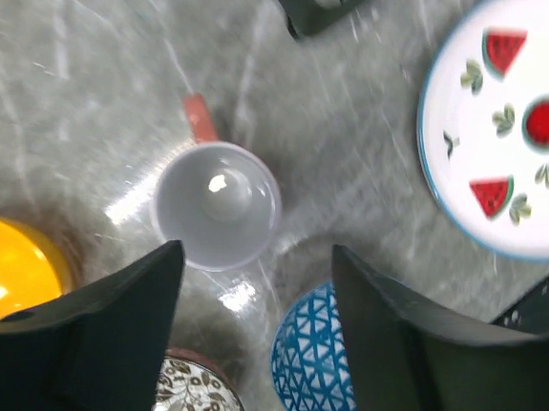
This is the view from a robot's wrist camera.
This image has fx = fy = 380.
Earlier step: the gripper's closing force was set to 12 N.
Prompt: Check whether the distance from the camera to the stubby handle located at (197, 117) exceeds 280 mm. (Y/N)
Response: N

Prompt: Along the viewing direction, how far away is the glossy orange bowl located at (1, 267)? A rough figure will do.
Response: 259 mm

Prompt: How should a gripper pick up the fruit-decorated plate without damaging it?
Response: Grip it gently by the rim and keep it level, as it could chip or break if dropped.

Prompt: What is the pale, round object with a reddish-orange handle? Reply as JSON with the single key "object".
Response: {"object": "mug"}

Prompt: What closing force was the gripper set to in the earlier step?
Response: The gripper's closing force was set to 12 N.

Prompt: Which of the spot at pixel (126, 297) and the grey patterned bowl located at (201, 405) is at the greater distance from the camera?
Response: the grey patterned bowl located at (201, 405)

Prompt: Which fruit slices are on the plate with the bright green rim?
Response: The plate's rim is blue, not green, and the slices on it look like watermelon.

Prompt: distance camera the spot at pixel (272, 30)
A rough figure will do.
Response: 271 mm

